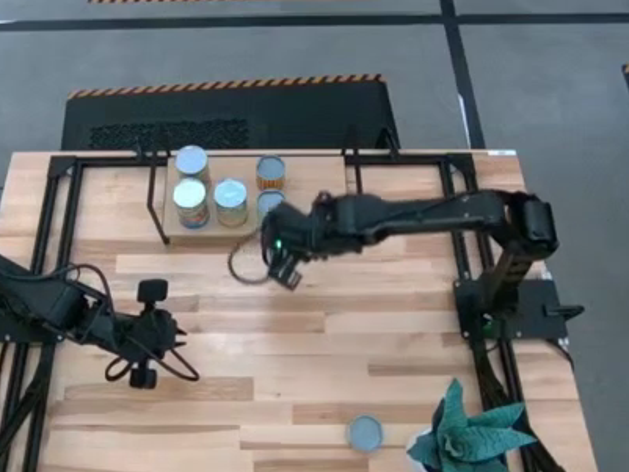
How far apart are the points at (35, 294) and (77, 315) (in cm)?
6.8
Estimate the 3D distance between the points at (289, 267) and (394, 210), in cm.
22.8
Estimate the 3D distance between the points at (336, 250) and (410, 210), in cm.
11.5
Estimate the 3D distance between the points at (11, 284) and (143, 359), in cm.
25.3
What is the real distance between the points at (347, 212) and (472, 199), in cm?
16.6
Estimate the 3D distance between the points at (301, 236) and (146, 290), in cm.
30.4
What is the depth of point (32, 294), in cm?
71.5
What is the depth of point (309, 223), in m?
0.743
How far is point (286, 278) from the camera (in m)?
0.854
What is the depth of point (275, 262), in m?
0.857
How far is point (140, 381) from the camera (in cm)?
82.0
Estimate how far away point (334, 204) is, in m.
0.728
